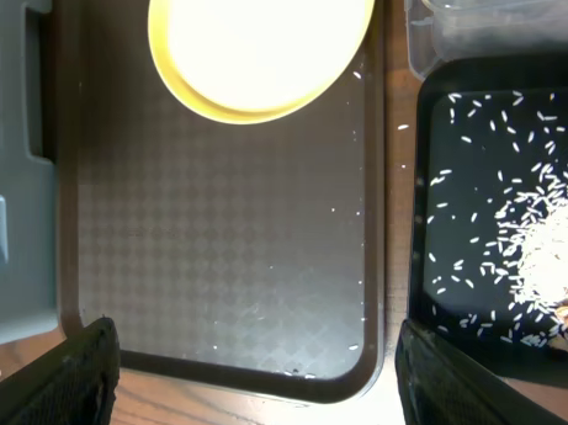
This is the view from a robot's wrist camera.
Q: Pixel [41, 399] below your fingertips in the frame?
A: Yes.
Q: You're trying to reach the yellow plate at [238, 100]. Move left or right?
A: Left, no doubt.
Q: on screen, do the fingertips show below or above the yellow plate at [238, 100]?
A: In the photo, the fingertips are below the yellow plate at [238, 100].
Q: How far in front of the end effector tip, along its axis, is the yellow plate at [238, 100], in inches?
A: 10.3 inches in the pointing direction.
